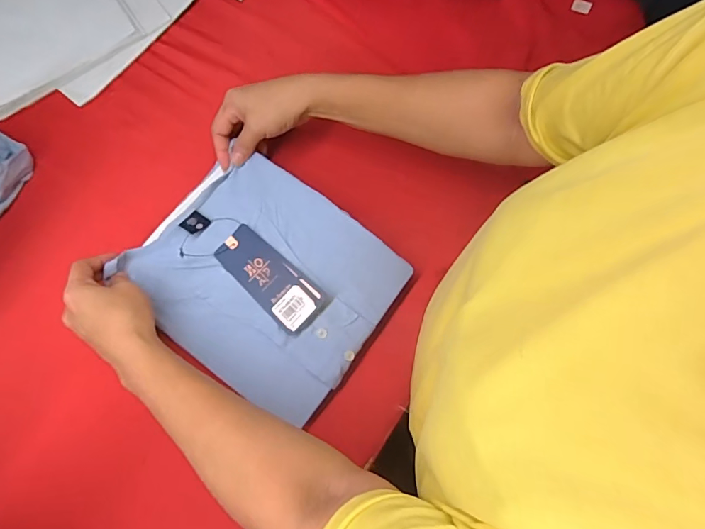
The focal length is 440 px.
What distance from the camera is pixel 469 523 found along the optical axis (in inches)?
9.19

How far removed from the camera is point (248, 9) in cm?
55.9

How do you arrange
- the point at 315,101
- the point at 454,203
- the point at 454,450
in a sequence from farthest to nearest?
the point at 454,203 → the point at 315,101 → the point at 454,450

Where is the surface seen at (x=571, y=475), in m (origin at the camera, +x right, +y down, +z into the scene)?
(0.091, 0.087, 0.183)

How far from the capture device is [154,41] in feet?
1.80

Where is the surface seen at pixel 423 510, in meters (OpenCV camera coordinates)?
(0.040, 0.140, 0.252)

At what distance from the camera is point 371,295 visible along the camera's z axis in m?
0.45

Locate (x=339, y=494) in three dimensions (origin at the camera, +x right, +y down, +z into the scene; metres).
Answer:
(-0.009, 0.155, 0.298)

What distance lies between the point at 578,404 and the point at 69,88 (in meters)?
0.62

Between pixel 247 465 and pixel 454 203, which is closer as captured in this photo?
pixel 247 465

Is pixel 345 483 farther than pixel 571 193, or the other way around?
pixel 345 483

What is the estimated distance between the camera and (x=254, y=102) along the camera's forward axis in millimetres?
448

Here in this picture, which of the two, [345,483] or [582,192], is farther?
[345,483]

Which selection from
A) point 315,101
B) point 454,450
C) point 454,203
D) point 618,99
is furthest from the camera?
point 454,203

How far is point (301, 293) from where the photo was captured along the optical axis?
1.413 ft

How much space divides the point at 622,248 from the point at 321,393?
0.994 ft

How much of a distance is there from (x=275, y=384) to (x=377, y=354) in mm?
110

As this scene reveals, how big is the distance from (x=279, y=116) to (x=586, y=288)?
0.34 m

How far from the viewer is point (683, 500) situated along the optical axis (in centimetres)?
15.2

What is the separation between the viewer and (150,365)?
0.35m

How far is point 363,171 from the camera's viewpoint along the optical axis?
52.3 centimetres

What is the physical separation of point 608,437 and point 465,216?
0.36 m

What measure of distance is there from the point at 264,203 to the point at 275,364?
165mm
